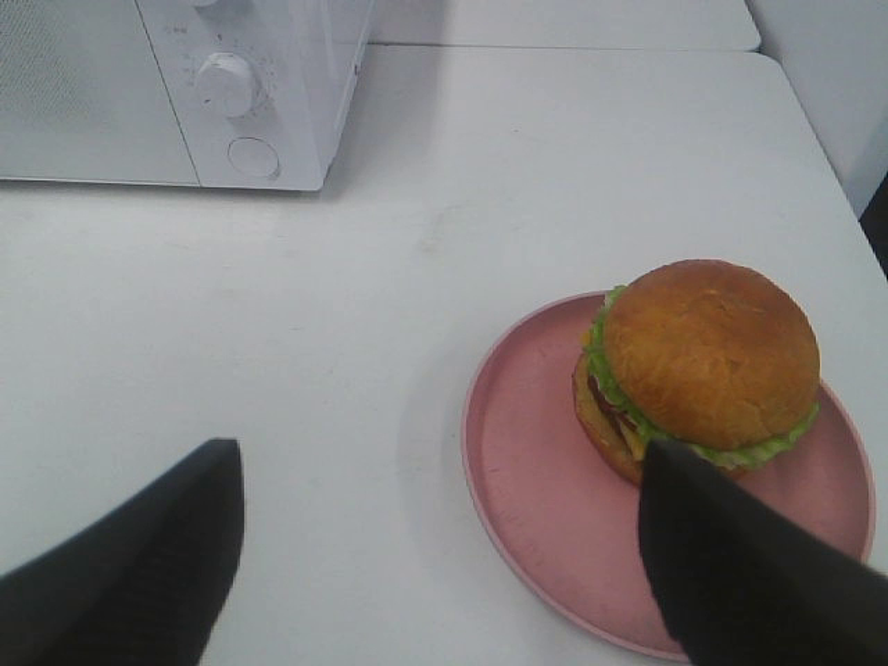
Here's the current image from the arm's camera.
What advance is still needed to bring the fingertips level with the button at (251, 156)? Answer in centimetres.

Looks like 40.4 centimetres.

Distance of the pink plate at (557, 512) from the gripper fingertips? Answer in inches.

10.1 inches from the fingertips.

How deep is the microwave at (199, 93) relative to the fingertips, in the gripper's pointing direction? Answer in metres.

I'd say 0.364 metres.

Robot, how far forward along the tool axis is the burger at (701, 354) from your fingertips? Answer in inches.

Estimated 6.9 inches.

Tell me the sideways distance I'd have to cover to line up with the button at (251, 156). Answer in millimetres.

It comes to 129 millimetres to the left.

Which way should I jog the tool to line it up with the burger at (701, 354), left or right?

Going by the photo, right.

